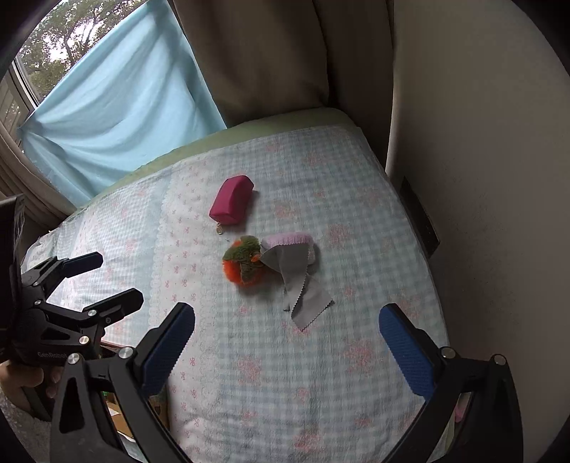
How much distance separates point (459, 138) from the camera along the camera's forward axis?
299mm

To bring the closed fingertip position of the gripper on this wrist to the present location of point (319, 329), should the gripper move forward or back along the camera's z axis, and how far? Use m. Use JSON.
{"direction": "forward", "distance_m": 0.176}

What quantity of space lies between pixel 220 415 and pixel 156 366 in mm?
313

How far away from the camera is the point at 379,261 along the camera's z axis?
1.076ft

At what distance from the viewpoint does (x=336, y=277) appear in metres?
0.336

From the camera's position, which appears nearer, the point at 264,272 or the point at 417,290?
the point at 417,290

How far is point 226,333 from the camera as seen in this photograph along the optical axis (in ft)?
1.099

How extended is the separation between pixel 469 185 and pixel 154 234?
0.735 meters

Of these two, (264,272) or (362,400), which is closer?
(362,400)

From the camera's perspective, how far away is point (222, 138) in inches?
24.10

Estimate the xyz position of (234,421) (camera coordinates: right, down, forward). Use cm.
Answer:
(-8.2, 28.7, 25.8)

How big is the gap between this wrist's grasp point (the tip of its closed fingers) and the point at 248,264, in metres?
0.204

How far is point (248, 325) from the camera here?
1.097 ft

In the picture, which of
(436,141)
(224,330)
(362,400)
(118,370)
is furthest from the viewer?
(436,141)

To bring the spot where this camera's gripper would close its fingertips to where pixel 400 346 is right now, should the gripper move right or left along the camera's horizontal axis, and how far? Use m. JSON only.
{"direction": "right", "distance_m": 0.053}

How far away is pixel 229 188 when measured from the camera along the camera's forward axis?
1.398 ft

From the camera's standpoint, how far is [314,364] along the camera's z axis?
0.282 meters

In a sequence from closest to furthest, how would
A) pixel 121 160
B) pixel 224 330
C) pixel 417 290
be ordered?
pixel 417 290 → pixel 224 330 → pixel 121 160

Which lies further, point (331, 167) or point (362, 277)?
point (331, 167)

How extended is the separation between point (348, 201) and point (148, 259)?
0.471 meters

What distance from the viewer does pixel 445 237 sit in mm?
448

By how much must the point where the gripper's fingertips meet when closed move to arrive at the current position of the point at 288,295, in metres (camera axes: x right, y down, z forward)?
(0.003, 0.045, 0.208)

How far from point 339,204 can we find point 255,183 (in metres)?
0.194

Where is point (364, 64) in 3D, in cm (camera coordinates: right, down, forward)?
(22.3, -50.5, 43.3)

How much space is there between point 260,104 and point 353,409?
2.607ft

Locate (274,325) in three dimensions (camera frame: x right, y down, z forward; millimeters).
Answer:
(-17, 128, 324)

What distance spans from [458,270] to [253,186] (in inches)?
20.58
